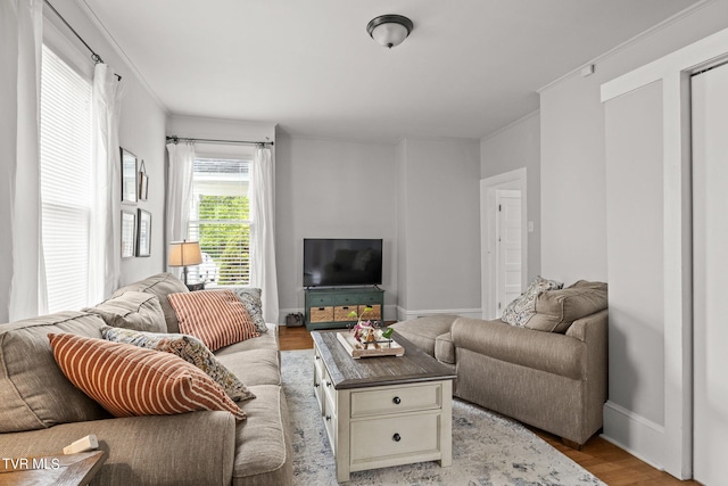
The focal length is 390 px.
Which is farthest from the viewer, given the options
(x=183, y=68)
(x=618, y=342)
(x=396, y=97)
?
(x=396, y=97)

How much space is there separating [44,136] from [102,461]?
1.90m

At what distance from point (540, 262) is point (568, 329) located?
173cm

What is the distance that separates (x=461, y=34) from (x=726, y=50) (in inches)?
60.2

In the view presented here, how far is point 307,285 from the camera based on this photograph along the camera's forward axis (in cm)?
545

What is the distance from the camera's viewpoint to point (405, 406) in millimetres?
1993

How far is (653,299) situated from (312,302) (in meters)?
3.86

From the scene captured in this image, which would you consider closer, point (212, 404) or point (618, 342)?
point (212, 404)

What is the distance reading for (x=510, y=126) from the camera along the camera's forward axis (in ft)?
16.4

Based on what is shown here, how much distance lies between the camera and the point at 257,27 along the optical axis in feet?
8.95

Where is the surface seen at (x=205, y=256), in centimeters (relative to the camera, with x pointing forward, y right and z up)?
(493, -201, -17)

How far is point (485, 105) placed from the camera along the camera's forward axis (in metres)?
4.31

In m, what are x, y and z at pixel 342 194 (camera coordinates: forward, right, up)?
(5.79, -0.31, 0.73)

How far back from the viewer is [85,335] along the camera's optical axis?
1.49m

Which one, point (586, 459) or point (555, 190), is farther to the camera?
point (555, 190)

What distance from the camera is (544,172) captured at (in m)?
3.80

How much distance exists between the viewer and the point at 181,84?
3766mm

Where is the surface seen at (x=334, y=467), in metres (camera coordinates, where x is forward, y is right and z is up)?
(2.07, -0.15, -1.20)

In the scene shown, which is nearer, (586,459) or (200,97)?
(586,459)

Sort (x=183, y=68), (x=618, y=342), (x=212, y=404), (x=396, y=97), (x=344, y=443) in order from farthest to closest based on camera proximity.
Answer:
(x=396, y=97), (x=183, y=68), (x=618, y=342), (x=344, y=443), (x=212, y=404)

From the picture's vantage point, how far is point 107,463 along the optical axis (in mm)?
1082

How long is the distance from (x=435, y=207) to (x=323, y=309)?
2156mm

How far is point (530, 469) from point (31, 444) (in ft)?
7.07
